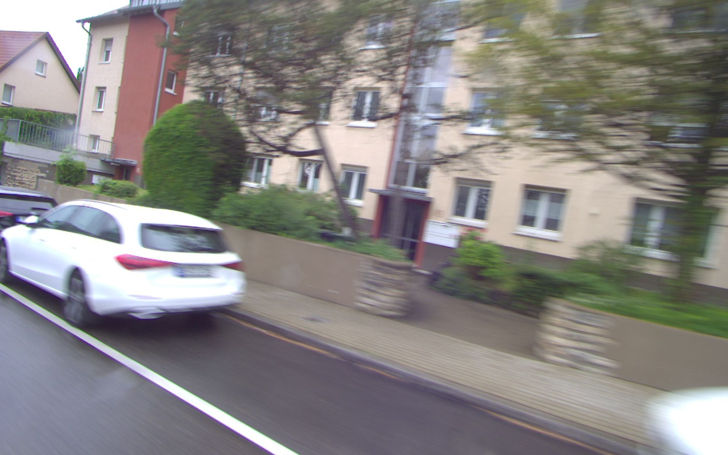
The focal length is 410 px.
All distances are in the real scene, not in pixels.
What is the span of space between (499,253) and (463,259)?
91cm

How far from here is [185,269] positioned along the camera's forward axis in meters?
4.96

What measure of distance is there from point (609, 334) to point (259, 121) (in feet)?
24.4

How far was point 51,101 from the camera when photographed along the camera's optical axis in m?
33.0

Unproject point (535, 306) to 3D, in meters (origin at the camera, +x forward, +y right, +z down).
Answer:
(9.03, 3.84, 1.71)

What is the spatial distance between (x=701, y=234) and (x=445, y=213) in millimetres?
8359

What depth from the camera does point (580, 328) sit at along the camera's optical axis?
5.06m

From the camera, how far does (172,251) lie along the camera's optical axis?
496cm

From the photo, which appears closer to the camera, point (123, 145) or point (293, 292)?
point (293, 292)

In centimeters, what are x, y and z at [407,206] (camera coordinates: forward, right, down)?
(1438, 155, -69)

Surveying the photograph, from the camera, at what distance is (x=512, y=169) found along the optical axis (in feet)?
40.0

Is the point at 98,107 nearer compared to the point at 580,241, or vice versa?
the point at 580,241

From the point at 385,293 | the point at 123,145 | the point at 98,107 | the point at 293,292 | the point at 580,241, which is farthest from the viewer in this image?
the point at 98,107

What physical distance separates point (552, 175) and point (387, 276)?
285 inches

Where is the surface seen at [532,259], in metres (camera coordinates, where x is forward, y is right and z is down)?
(9.59, 4.00, 0.74)

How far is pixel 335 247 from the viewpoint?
7.83 meters

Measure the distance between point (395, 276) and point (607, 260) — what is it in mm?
6145

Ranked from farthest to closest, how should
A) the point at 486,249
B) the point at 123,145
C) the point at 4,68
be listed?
1. the point at 4,68
2. the point at 123,145
3. the point at 486,249

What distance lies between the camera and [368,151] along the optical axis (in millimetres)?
14937

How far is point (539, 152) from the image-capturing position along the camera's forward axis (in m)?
6.48

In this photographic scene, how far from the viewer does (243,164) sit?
10366 mm

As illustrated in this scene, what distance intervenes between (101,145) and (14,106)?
472 inches

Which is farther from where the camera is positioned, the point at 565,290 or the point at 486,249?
the point at 486,249
